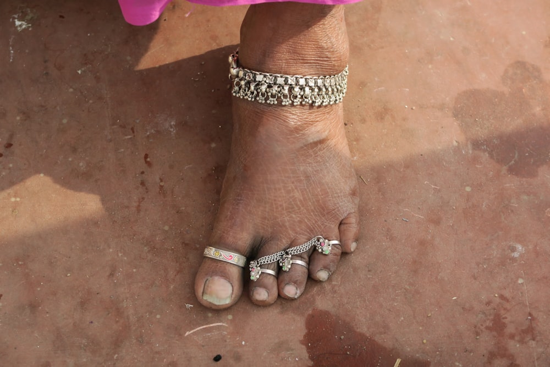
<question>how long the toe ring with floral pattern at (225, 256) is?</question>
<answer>It's 2.6 centimeters long.</answer>
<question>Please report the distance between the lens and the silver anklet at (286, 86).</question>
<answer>It's roughly 39.3 centimeters from the lens.</answer>
